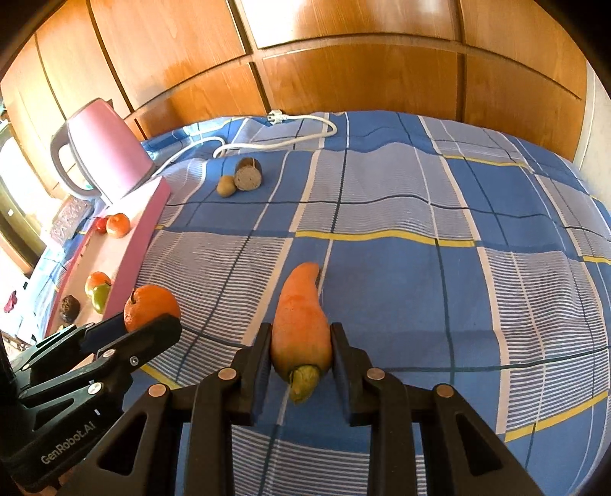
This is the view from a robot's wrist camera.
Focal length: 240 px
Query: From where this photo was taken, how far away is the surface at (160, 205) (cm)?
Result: 28.3cm
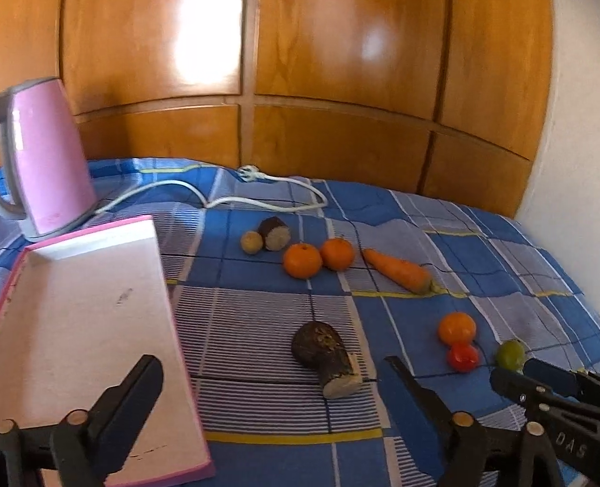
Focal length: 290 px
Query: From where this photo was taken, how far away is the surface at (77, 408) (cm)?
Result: 13.3cm
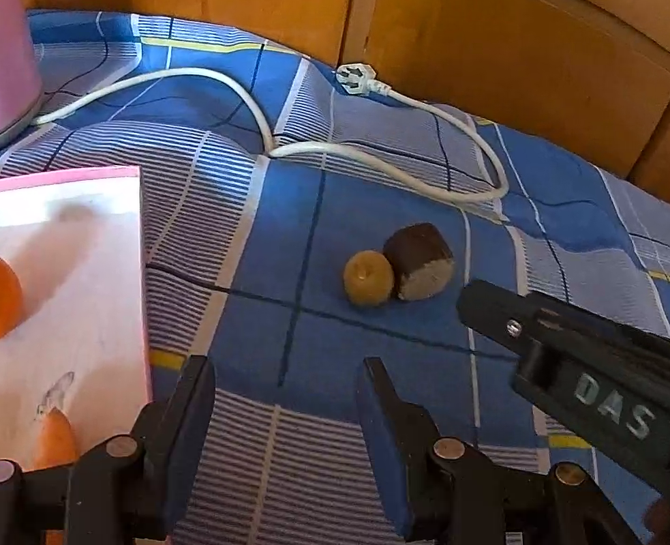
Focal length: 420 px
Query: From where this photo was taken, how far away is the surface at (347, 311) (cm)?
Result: 20.7cm
